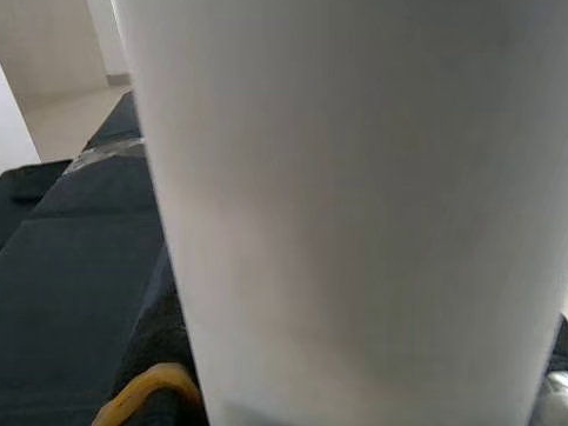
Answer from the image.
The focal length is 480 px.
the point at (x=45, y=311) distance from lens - 14 inches
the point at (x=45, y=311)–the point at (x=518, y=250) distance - 14 inches
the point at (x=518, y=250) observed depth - 2 inches
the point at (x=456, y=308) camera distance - 2 inches
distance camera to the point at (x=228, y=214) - 2 inches
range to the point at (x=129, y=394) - 3 inches
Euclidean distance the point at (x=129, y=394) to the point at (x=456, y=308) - 2 inches
